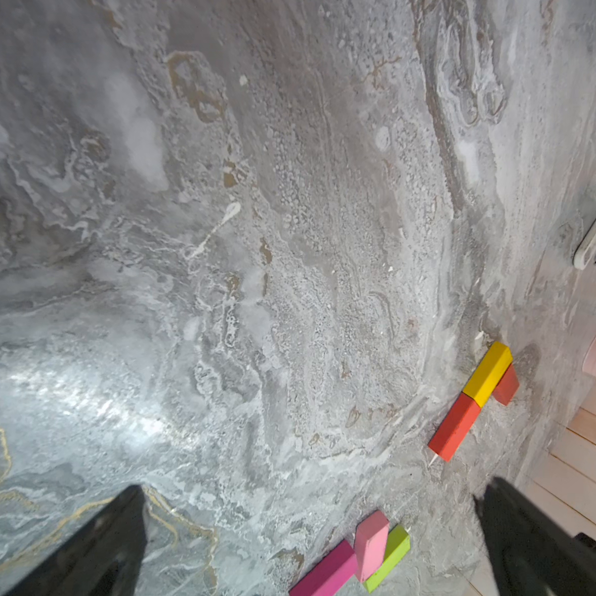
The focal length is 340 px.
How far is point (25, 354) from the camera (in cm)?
11.4
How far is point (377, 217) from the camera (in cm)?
18.7
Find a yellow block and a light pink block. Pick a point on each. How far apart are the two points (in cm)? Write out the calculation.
Yellow block: at (498, 359), depth: about 33.0 cm
Light pink block: at (373, 529), depth: about 29.7 cm
Difference across the image: about 18.4 cm
Depth difference = 33.0 - 29.7 = 3.3 cm
Straight-line distance = sqrt(difference across the image^2 + depth difference^2) = sqrt(18.4^2 + 3.3^2) = 18.7 cm
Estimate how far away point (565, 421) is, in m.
0.698
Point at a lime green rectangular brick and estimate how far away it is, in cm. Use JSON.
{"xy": [396, 549], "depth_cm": 33.9}
